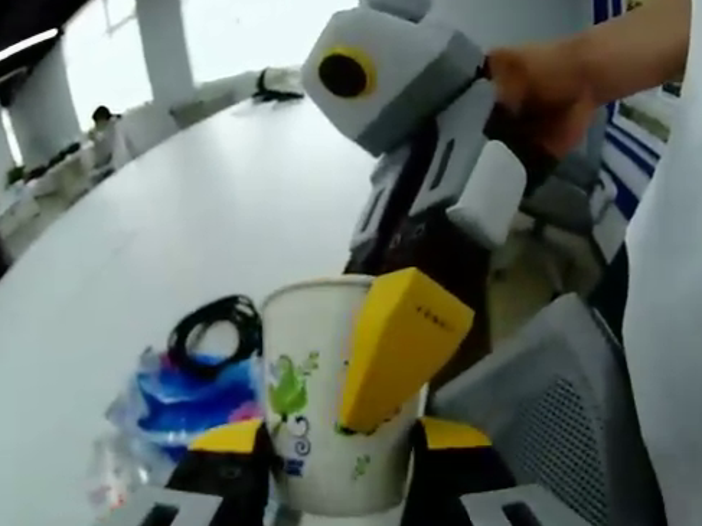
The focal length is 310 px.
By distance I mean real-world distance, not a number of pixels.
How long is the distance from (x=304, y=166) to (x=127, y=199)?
19.73 inches

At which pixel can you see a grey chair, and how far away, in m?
[562, 405], 0.131 m

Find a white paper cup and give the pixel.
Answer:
(317,405)

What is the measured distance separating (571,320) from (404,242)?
0.399ft

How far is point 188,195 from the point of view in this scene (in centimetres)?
60.9

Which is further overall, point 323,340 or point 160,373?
point 160,373

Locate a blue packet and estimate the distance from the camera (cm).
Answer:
(195, 391), 22.8 cm

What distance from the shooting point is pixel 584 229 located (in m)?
1.085

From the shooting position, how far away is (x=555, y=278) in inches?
52.44

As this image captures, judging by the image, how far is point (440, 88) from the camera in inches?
4.24

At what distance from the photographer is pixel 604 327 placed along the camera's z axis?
0.122 metres

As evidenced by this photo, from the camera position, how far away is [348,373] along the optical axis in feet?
0.272

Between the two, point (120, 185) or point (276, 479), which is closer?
point (276, 479)

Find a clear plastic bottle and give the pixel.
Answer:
[116,463]

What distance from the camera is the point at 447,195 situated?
0.281 ft

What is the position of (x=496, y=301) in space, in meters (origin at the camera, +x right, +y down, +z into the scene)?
(0.655, 0.164, 1.260)

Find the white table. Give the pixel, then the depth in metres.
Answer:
(202,203), 0.567 metres

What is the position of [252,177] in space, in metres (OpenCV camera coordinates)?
(-0.214, -0.190, 0.635)

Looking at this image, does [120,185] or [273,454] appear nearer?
[273,454]

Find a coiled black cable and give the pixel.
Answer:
[216, 330]

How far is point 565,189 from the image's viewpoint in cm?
125.4

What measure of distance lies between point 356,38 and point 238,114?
1435mm

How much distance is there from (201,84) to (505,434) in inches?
123.87
